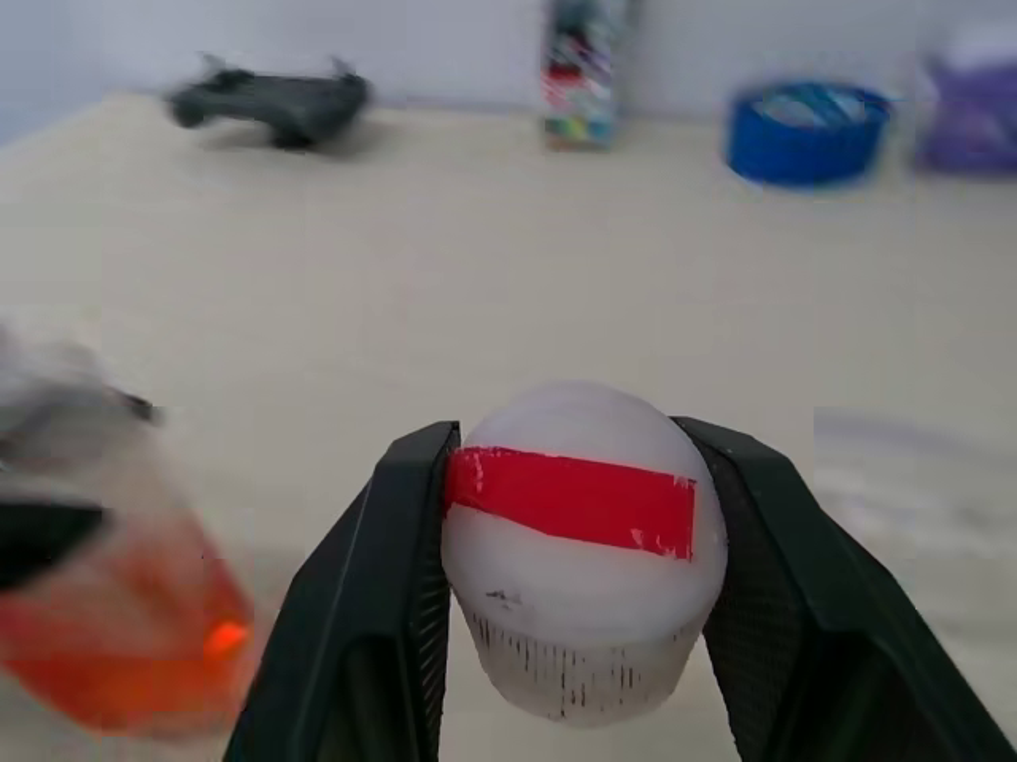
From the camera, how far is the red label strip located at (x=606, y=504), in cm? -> 6.9 centimeters
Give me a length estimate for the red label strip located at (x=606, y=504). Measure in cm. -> 2.9 centimeters
